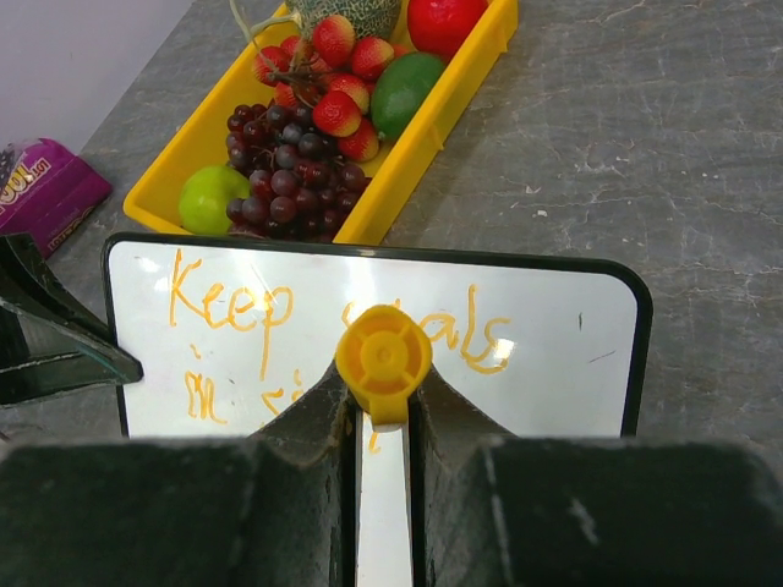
[request] Find the true width of the yellow-orange cap. In cm, please.
[reply] roughly 1.7 cm
[request] Compute the norm of the vector from the whiteboard near (233,324) to the yellow tray near (197,147). In cm, please.
[reply] roughly 28.7 cm
